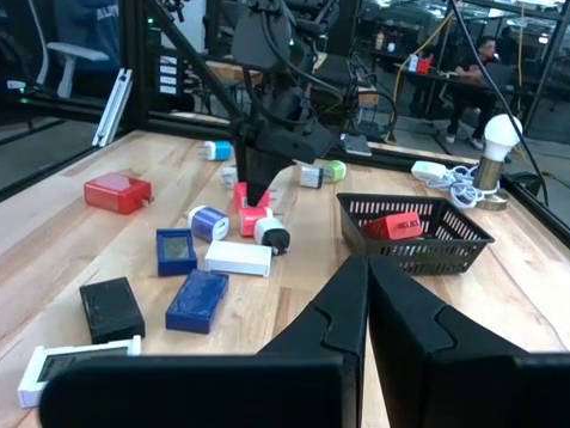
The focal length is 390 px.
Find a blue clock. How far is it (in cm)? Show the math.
Location: (176, 255)
Edges: (157, 252), (194, 252)
Apparent span = 194 - 157 = 37 px
True span: about 3.4 cm
Depth = focal length * true span / apparent span = 390 * 3.4 / 37 = 35.8 cm
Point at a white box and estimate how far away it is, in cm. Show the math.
Location: (232, 256)
Edges: (206, 255), (270, 261)
Apparent span = sqrt((270 - 206)^2 + (261 - 255)^2) = 64 px
True span: about 6.1 cm
Depth = focal length * true span / apparent span = 390 * 6.1 / 64 = 37.2 cm
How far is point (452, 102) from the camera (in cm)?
416.8
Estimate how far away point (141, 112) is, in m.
0.697
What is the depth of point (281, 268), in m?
0.406
